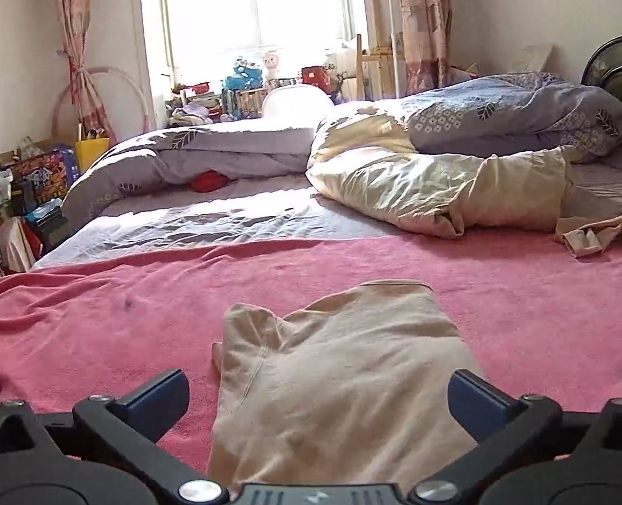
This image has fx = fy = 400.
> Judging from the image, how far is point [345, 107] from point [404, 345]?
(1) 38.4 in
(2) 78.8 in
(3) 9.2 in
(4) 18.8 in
1
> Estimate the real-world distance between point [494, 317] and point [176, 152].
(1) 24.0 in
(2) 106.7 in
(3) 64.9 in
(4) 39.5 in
4
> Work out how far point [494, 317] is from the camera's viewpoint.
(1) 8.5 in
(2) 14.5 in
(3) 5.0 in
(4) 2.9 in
2
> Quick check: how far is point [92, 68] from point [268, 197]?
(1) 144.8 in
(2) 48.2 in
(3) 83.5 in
3
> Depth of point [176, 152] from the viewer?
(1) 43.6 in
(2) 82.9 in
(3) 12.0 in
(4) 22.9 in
1
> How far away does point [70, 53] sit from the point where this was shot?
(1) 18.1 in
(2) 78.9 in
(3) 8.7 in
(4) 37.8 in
2
